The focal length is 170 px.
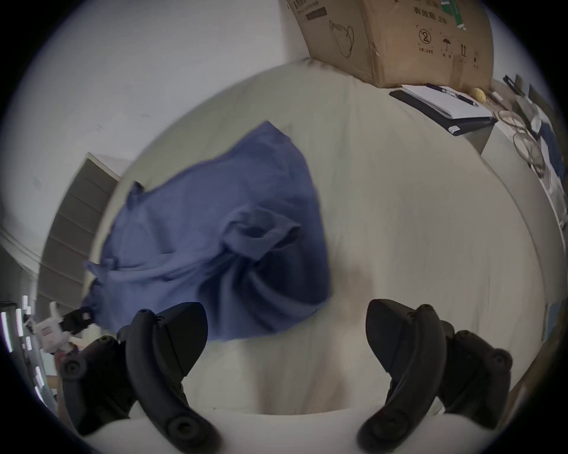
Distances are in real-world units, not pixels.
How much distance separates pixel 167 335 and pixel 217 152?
0.298 metres

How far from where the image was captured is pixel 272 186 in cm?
19.5

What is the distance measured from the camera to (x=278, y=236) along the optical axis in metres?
0.161

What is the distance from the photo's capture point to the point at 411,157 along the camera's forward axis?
147 mm

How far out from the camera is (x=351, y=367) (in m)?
0.092

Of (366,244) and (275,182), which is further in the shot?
(275,182)

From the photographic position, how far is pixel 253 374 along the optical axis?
0.109 metres

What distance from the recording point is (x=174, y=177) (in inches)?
11.33

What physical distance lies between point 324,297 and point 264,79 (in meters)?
0.686

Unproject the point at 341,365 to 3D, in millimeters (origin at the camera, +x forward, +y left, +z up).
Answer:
(95, -44, -105)

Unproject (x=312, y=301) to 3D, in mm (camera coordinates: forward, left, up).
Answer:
(124, -23, -58)

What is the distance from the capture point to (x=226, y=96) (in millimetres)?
497

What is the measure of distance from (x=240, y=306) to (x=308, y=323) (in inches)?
2.61

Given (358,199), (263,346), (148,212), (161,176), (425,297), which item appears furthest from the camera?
(161,176)

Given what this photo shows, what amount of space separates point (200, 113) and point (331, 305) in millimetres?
745

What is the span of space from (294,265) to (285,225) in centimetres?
4.3

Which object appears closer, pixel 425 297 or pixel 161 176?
pixel 425 297

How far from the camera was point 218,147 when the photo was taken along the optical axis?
28.4 centimetres

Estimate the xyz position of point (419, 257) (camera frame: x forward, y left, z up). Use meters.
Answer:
(0.109, -0.112, -0.025)

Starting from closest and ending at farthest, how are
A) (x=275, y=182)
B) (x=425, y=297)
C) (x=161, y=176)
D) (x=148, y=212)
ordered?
(x=425, y=297)
(x=275, y=182)
(x=148, y=212)
(x=161, y=176)

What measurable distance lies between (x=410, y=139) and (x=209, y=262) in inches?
11.52

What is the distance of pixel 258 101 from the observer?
341 mm

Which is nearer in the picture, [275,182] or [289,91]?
[275,182]
